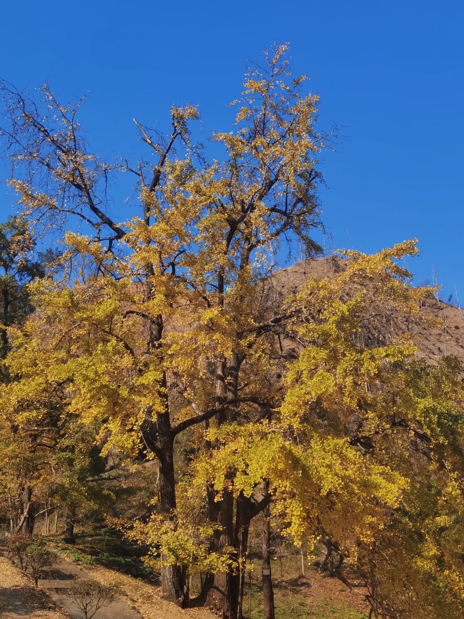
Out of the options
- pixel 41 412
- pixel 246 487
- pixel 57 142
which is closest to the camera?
pixel 246 487

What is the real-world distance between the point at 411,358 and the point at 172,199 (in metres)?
7.00

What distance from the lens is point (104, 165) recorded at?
45.1ft

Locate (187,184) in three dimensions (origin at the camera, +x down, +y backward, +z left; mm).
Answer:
(-2916, -12129, 1027)

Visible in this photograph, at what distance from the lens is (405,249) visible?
37.4ft

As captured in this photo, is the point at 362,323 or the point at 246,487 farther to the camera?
the point at 362,323

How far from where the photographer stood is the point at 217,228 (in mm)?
12947

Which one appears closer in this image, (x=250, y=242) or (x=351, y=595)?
(x=250, y=242)

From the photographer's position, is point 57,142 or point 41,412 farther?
point 57,142

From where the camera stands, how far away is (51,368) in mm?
9486

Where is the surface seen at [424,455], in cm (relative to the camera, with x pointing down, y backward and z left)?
(336, -1190, -442)

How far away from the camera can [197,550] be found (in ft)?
32.6

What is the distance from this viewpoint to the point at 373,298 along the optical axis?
1172 cm

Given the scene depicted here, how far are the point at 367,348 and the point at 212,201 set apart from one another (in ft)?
17.5

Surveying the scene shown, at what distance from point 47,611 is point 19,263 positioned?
7.60 metres

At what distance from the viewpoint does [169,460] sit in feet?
39.9

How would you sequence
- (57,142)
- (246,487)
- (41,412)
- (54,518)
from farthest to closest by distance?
(54,518), (57,142), (41,412), (246,487)

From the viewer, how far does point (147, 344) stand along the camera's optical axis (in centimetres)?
1197

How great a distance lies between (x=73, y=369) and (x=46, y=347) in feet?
7.17

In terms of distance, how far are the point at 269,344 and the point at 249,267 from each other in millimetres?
2563

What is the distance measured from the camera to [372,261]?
11296 millimetres

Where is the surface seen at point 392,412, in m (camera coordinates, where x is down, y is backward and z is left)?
(2.13, -10.68, -3.31)

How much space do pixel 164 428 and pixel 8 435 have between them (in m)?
5.01
